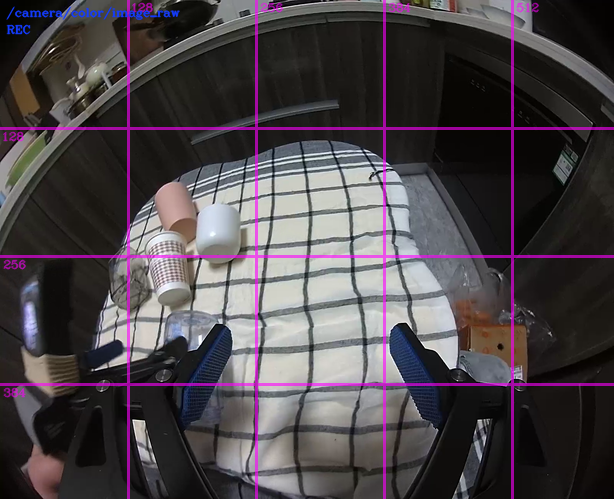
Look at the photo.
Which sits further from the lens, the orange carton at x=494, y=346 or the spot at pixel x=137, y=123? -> The spot at pixel x=137, y=123, it's more distant.
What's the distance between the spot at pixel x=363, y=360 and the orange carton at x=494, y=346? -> About 40.1 cm.
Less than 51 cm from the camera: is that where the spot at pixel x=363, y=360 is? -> yes
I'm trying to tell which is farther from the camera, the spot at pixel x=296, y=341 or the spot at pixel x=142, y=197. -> The spot at pixel x=142, y=197 is deeper.
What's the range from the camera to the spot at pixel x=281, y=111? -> Close to 73.1 cm.
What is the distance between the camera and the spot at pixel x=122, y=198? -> Close to 79.0 cm.
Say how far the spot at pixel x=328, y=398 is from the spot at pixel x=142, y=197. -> Somewhere around 121.0 cm.
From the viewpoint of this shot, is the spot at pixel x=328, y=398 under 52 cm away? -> yes
